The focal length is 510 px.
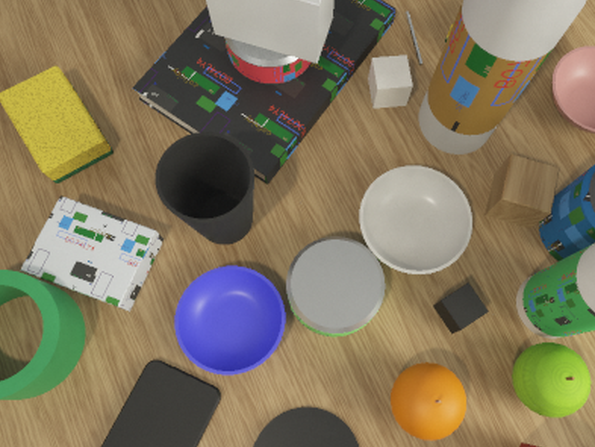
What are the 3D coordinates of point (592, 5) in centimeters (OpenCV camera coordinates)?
(32.7, -24.1, 56.0)

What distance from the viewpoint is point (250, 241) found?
18.95 inches

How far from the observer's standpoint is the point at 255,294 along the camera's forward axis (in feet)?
1.505

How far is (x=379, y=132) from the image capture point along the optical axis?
1.688 feet

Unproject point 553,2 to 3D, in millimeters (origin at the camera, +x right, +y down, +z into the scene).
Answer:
(160, -138, 317)

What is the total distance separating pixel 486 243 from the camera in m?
0.476

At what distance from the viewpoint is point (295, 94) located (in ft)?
1.658

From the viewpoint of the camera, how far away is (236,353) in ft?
1.457

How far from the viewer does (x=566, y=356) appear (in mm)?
391

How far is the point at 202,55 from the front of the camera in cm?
52.0

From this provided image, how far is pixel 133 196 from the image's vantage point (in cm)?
49.7

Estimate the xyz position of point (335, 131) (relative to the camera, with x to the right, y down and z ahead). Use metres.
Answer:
(0.039, -0.091, 0.516)

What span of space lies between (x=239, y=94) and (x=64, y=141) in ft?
0.533
